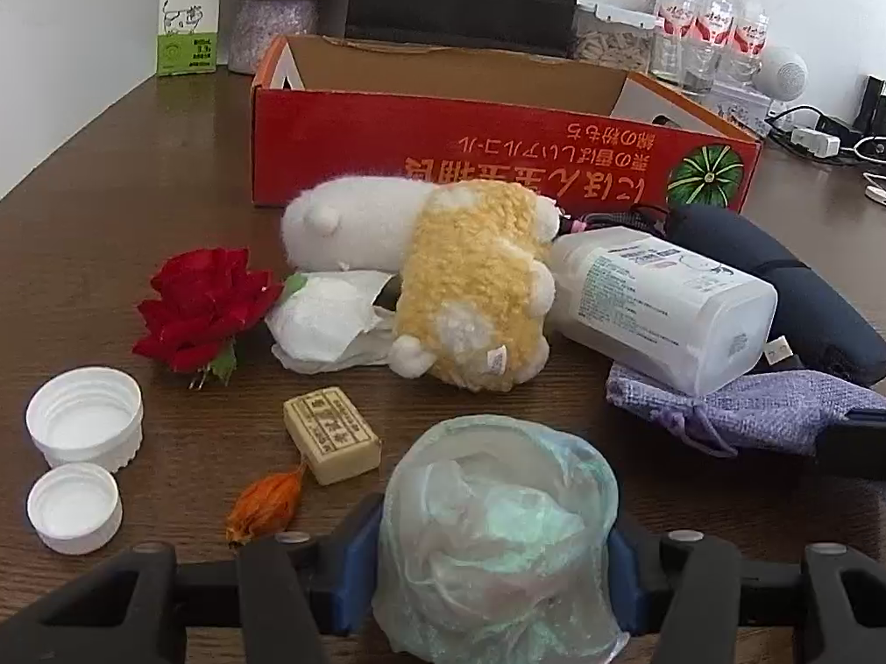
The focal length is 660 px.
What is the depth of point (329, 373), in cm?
24.8
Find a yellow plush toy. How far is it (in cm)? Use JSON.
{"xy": [476, 293], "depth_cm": 22.5}
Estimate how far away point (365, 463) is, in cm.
20.6
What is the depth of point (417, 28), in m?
0.677
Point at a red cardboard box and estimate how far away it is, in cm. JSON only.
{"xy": [597, 138], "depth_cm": 38.5}
